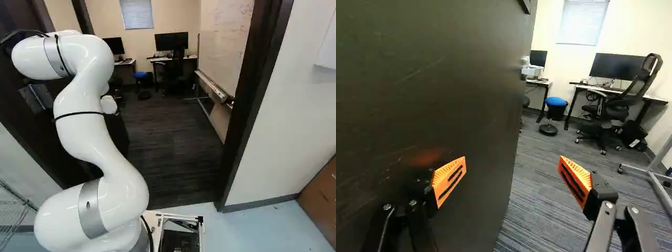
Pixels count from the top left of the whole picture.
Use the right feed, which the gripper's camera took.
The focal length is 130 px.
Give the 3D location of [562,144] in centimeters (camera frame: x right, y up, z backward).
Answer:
(81.5, -19.5, -188.6)

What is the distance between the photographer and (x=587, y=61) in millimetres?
2225

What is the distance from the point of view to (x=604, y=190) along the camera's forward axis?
4.50 inches

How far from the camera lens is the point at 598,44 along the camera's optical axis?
208.3 cm

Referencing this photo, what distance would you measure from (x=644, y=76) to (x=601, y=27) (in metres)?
1.29

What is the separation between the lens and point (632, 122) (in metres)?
2.15

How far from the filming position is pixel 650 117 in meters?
1.94

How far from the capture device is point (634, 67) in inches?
71.97

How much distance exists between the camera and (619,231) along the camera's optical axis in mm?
104

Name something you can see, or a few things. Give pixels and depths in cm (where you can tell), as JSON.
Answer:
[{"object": "blue-topped stool", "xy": [555, 102], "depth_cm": 181.7}, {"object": "door", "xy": [436, 67]}, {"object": "office chair", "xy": [619, 100], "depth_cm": 150.8}]

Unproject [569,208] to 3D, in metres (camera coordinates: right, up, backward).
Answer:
(0.504, -0.634, -1.018)

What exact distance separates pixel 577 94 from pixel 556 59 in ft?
2.67

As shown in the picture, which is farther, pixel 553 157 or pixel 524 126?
pixel 524 126

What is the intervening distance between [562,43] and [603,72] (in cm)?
87.9

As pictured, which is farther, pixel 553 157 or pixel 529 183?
pixel 553 157

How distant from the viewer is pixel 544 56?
232.6 cm

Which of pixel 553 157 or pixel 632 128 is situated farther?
pixel 632 128

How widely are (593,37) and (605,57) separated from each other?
45.3cm
